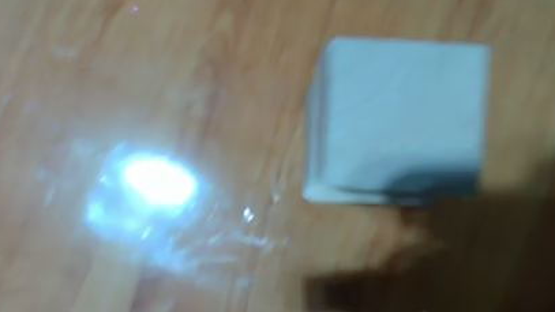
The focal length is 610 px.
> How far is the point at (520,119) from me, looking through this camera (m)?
0.449 m.
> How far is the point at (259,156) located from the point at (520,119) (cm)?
18.4 cm.
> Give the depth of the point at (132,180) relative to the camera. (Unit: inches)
17.1 in.
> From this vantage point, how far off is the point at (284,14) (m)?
0.448 m.
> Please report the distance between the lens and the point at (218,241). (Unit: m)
0.434 m.
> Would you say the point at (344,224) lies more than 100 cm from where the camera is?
No.
